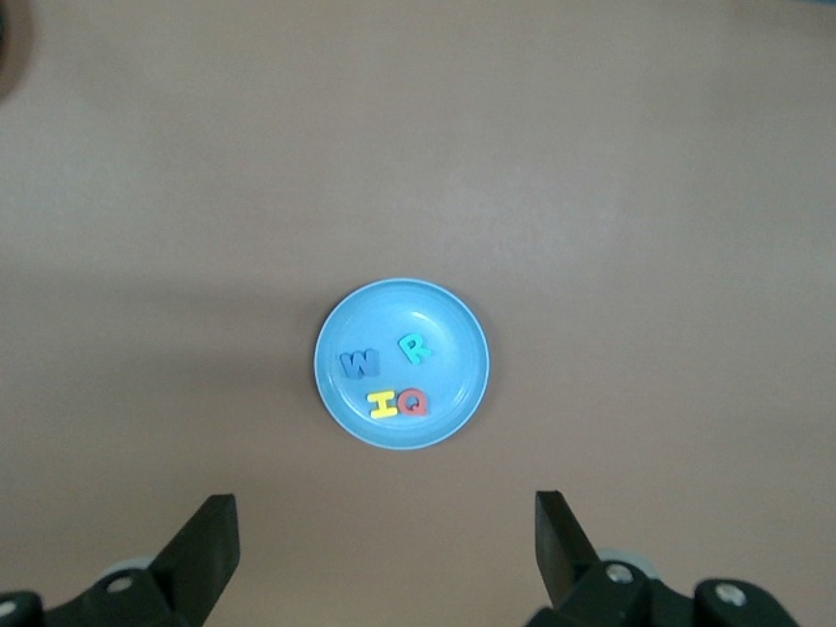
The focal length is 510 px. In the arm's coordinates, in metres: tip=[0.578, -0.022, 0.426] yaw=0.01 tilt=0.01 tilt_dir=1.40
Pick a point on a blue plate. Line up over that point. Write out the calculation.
Blue plate: at (452, 327)
Where the gripper would land: (407, 326)
Gap right in the image ~ 0.052 m
Gap up in the image ~ -0.001 m
Image right, in the arm's axes = (cos(yaw), sin(yaw)) = (cos(0.01), sin(0.01)) = (1.000, 0.010)
Image up, in the arm's axes = (-sin(yaw), cos(yaw)) = (-0.010, 1.000)
Move = gap right * image right + gap up * image up = 0.052 * (1.000, 0.010) + (-0.001) * (-0.010, 1.000) = (0.052, 0.000) m
New position = tip + move = (0.578, -0.022) + (0.052, 0.000) = (0.630, -0.022) m
Length of the move = sqrt(0.052**2 + 0.000**2) = 0.052 m
Lined up before moving (within 0.02 m)? 0.052 >= 0.02, so no
